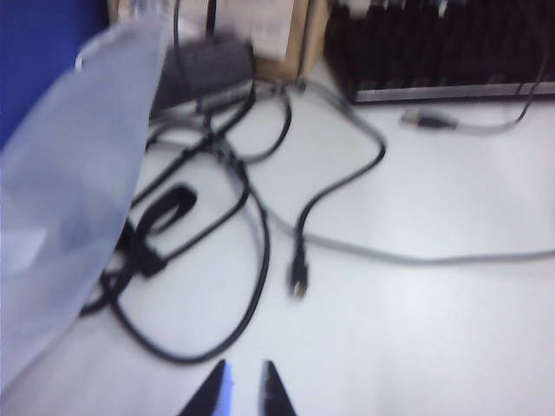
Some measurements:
Input: Who's farther from the camera here, point (x=143, y=238) or point (x=416, y=58)?
[a] point (x=143, y=238) [b] point (x=416, y=58)
Output: [b]
Input: Is point (x=131, y=213) out past 0.1 metres from the camera?
[a] Yes [b] No
Output: [a]
Input: please estimate depth for point (x=459, y=175)
[a] 0.304 metres [b] 0.142 metres [c] 0.031 metres [d] 0.067 metres
Output: [a]
Input: How far would I have to move to get from point (x=459, y=175) to point (x=512, y=136) in a straight line?
[a] 0.023 metres [b] 0.043 metres [c] 0.152 metres [d] 0.080 metres
Output: [d]
Input: Compute the norm of the vector from point (x=143, y=238) to point (x=293, y=96).
[a] 0.943 metres [b] 0.201 metres [c] 0.336 metres [d] 0.563 metres
Output: [b]
Input: nearer the camera? point (x=132, y=367) or point (x=293, y=96)
[a] point (x=293, y=96) [b] point (x=132, y=367)
Output: [b]
Input: Along the viewing direction, how far away is point (x=512, y=136)?
[a] 0.168 metres [b] 0.340 metres
Output: [b]
